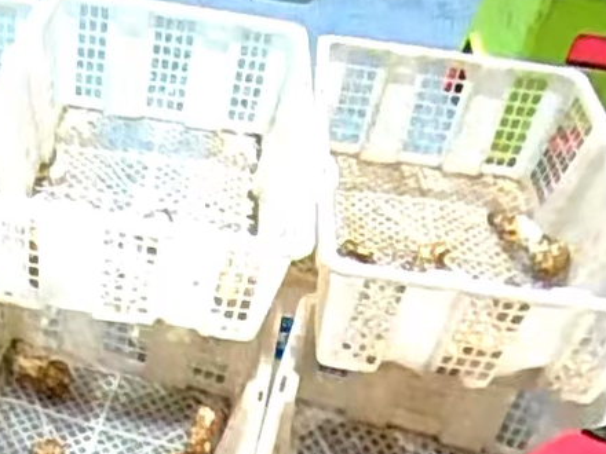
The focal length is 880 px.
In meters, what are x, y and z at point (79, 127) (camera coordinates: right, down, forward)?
(-0.300, -0.135, 1.157)

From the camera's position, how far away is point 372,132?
1.230 meters

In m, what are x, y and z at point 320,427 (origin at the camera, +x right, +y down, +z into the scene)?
(0.021, 0.246, 1.080)

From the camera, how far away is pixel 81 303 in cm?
90.9

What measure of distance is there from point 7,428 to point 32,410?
3.7 centimetres

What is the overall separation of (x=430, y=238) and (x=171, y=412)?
38.6 centimetres

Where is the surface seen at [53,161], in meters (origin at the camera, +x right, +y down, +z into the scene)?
(-0.316, -0.084, 1.085)

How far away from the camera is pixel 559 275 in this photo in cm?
109.2

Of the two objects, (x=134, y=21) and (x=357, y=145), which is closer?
(x=134, y=21)

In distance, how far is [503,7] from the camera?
1.806m

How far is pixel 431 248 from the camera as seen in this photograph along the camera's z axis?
3.622 feet

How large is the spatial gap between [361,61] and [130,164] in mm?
327

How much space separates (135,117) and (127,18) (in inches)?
5.91

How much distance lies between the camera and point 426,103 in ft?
4.011

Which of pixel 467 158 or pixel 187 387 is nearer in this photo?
pixel 187 387

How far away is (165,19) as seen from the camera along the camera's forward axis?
111.2 cm

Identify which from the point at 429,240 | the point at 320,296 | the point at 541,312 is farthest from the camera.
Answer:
the point at 429,240

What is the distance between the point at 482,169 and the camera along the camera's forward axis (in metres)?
1.287

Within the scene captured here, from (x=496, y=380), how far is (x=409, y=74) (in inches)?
17.13

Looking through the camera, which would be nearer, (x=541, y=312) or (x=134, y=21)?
(x=541, y=312)

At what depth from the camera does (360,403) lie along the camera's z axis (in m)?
1.100

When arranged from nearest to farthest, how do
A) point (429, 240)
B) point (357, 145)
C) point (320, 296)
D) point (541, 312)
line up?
point (541, 312), point (320, 296), point (429, 240), point (357, 145)

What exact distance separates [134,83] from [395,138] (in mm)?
365
